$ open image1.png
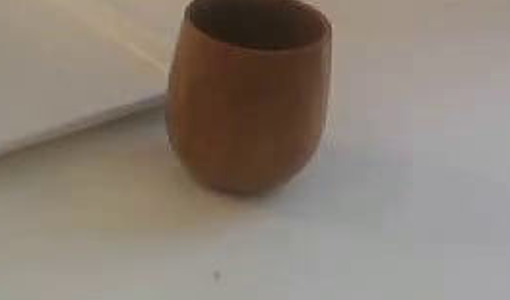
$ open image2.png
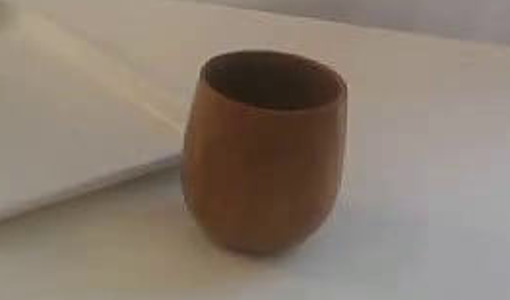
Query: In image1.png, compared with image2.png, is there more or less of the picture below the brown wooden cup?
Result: More.
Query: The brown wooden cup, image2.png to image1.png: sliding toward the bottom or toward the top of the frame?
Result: Toward the top.
